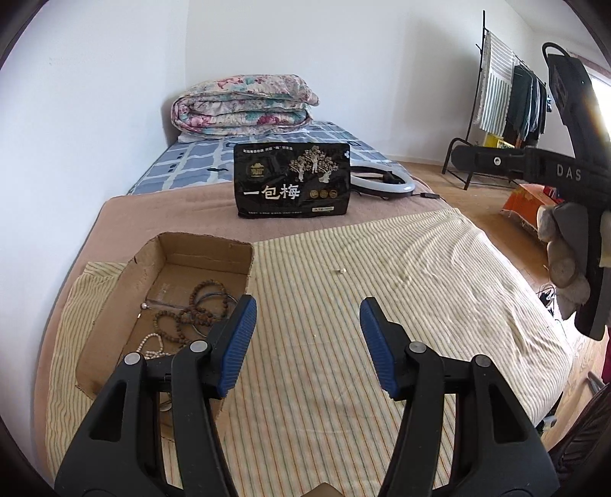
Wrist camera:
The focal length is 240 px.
[request] the depth at the single small pearl seen at (342,271), in cm? Tell me briefly.
[reply] 37 cm or so.
[request] Depth reading at the folded floral quilt seen at (244,105), in cm? Answer in a sentence.
[reply] It's 98 cm away.
[request] What distance is the open cardboard box seen at (206,249) from the camera at, in cm? Tell me briefly.
[reply] Looks like 32 cm.
[request] Quick one: depth of the black snack bag seen at (292,185), in cm? Answer in a sentence.
[reply] That's 46 cm.
[request] Where along the depth axis is the surface at (437,163), counting from the camera, in cm? Tell me briefly.
[reply] Close to 202 cm.
[request] Which of the two, the surface at (417,70) or the striped cloth seen at (382,291), is further from the camera? Answer in a sentence.
[reply] The surface at (417,70) is further away.
[request] For this photo, is the surface at (332,354) or the surface at (314,250) closer to the camera? Answer in a sentence.
[reply] It's the surface at (332,354).
